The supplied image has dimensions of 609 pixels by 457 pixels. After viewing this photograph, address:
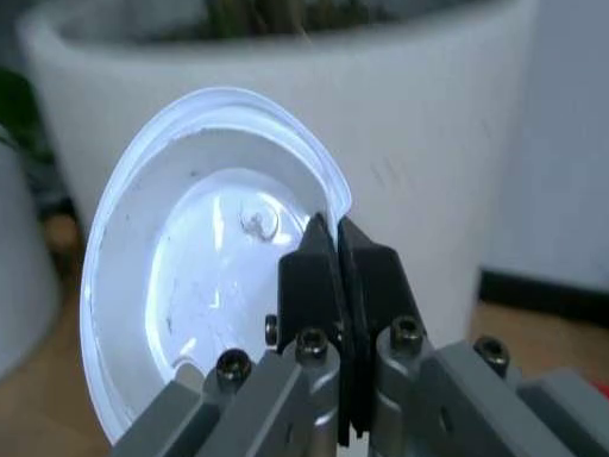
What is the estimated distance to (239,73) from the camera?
0.620 ft

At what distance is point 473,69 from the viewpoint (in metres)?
0.24

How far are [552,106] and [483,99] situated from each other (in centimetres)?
50.9

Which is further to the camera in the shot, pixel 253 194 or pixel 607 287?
pixel 607 287

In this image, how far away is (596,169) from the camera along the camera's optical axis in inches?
26.60

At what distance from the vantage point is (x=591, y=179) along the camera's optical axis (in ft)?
2.24

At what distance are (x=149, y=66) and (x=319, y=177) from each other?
0.12 metres

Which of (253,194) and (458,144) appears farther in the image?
(458,144)

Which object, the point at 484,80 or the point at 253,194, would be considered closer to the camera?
the point at 253,194

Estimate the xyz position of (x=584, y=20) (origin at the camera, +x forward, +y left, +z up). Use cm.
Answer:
(60.0, -42.7, 23.8)

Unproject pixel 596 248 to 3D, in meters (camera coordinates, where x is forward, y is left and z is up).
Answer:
(0.726, -0.542, -0.028)

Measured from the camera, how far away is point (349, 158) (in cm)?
21.5

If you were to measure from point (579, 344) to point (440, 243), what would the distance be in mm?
605

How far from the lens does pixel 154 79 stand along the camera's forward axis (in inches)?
7.89

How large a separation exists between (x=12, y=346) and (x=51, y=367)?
0.09 m

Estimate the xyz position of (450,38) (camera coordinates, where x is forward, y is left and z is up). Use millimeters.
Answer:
(214, -80, 78)

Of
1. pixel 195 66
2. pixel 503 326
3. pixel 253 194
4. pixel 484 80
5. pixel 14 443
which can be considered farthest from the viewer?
pixel 503 326

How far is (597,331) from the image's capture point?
72.6cm

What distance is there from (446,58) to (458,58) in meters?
0.01

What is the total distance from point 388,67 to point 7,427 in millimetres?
762

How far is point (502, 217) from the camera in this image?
756 millimetres

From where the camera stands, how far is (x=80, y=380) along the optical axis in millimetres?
686

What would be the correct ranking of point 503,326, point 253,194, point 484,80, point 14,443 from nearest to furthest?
point 253,194
point 484,80
point 14,443
point 503,326
